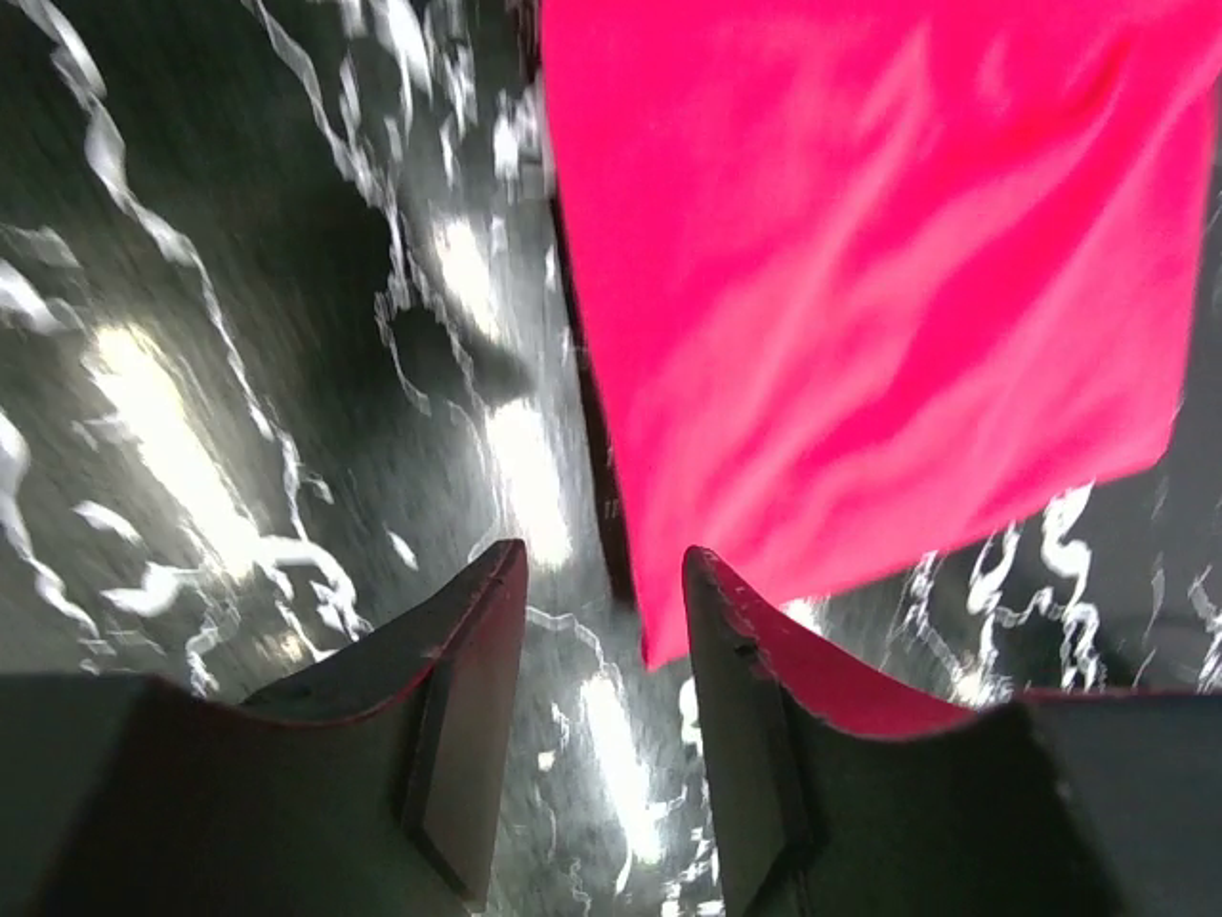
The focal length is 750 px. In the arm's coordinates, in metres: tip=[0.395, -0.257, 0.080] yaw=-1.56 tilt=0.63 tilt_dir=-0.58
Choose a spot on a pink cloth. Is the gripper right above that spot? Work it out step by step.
Pink cloth: pixel (884, 237)
Going straight down, the gripper lands at: (516, 458)
Error right in the image ≈ 0.103 m
Error up in the image ≈ 0.059 m
Image right, in the arm's axes = (cos(yaw), sin(yaw)) = (cos(-1.56), sin(-1.56)) = (0.011, -1.000)
Image up, in the arm's axes = (-sin(yaw), cos(yaw)) = (1.000, 0.011)
Move = error right · image right + error up · image up = 0.103 · (0.011, -1.000) + 0.059 · (1.000, 0.011) = (0.060, -0.102) m
Target = tip + move = (0.395, -0.257) + (0.060, -0.102) = (0.455, -0.359) m
Distance to move = √(0.060² + (-0.102)²) = 0.118 m
Lined up (within 0.02 m)? 0.118 ≥ 0.02, so no
